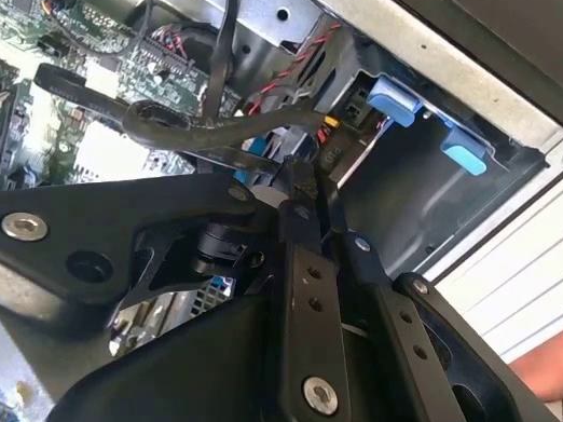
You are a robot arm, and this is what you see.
What distance is point (154, 393) from the camera at, in cm? Just the number.
6.1
Tell me how far into the scene point (63, 49) sits, measured from the camera. Give it in cm. Just the number.
27.5
When you look at this photo, can you tell me which of the two, point (63, 122) or point (270, 282), is positioned farther away from the camera that took it?
point (63, 122)
